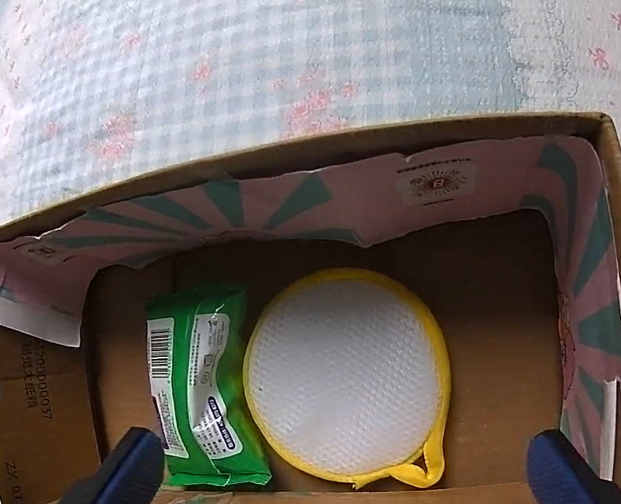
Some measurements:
(1) Camera distance of the point at 534,69?
Solution: Maybe 209 mm.
(2) As seen in the photo, which lies farther from the camera: the point at 536,426 or the point at 251,159?
Solution: The point at 536,426.
(3) Compute the depth of the point at 298,34 in camera coordinates.
Solution: 261 mm from the camera.
